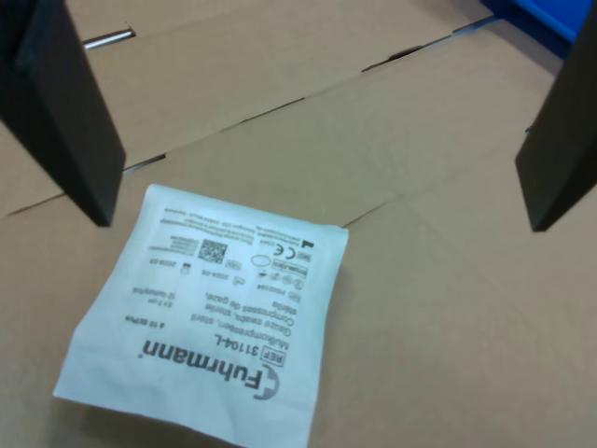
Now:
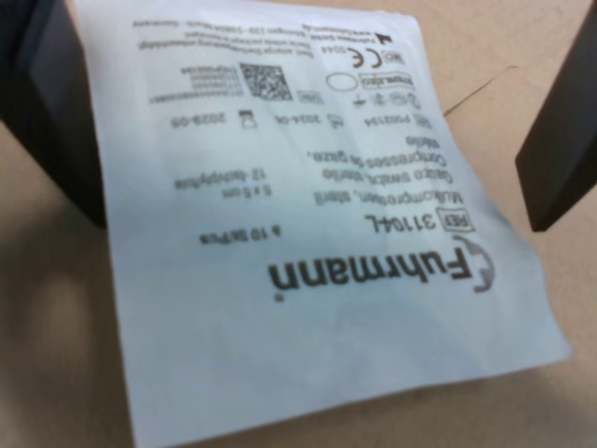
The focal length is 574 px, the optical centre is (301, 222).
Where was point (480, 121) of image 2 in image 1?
[375, 231]
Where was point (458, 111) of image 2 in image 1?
[362, 223]
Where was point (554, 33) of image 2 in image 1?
[445, 172]
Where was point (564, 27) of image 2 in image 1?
[454, 168]
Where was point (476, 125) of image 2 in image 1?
[371, 233]
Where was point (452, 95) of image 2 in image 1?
[362, 212]
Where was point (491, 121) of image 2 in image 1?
[382, 231]
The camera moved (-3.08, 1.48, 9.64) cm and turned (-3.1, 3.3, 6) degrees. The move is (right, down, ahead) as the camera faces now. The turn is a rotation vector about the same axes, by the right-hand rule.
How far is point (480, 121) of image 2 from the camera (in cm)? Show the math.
Match in image 1: (375, 231)
Lens distortion: small
Corrected for the turn = (375, 231) rotated by (3.1, -3.3, -6) degrees = (341, 194)
Disparity in x = 341 - 480 = -139 px
Pixels from centre = 341 - 301 = 40 px
Depth = (focal length × move right - pixels from centre × move ahead) / disparity = (574 × (-3.08) - 40 × 9.64) / (-139) = (-1767.92 - 385.6) / (-139) = -2153.52 / (-139) = 15.5 cm
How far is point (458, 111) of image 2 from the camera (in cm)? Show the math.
Match in image 1: (362, 223)
Lens distortion: small
Corrected for the turn = (362, 223) rotated by (3.1, -3.3, -6) degrees = (327, 187)
Disparity in x = 327 - 458 = -131 px
Pixels from centre = 327 - 301 = 26 px
Depth = (focal length × move right - pixels from centre × move ahead) / disparity = (574 × (-3.08) - 26 × 9.64) / (-131) = (-1767.92 - 250.64) / (-131) = -2018.56 / (-131) = 15.4 cm
